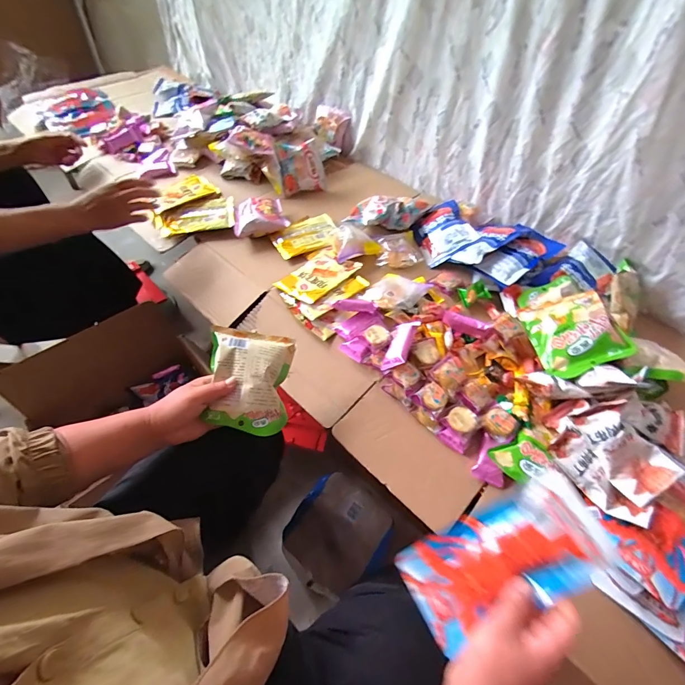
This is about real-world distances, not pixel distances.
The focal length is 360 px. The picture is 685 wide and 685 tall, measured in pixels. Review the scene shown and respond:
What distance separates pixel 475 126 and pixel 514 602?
0.84 metres

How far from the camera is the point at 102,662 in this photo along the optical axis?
255mm

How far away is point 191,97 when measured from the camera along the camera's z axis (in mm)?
1185

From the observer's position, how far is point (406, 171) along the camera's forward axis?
0.94 meters

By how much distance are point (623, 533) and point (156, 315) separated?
97.4cm

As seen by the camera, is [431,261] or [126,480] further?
[431,261]

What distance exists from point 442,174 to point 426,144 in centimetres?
7.9

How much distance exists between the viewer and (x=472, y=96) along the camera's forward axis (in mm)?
738

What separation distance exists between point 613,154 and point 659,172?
0.08m

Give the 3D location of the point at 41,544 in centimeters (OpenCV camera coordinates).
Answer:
(-23.2, 15.6, 27.4)

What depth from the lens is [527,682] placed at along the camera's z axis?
0.997ft

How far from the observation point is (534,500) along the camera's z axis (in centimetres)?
37.9

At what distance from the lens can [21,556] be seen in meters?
0.26

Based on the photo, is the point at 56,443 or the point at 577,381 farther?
the point at 577,381

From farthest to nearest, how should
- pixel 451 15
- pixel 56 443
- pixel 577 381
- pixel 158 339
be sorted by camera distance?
1. pixel 158 339
2. pixel 451 15
3. pixel 577 381
4. pixel 56 443

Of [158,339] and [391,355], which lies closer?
[391,355]

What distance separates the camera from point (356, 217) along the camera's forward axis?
773 millimetres

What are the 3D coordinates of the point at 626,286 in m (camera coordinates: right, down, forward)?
(0.523, -0.103, 0.657)

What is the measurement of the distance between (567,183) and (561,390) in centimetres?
43.1

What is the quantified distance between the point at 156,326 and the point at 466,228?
2.533 feet

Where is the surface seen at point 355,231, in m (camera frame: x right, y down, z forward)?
(0.027, -0.237, 0.761)

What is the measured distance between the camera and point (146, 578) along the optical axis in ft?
1.17

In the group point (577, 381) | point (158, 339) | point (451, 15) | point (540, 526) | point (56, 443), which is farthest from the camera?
point (158, 339)
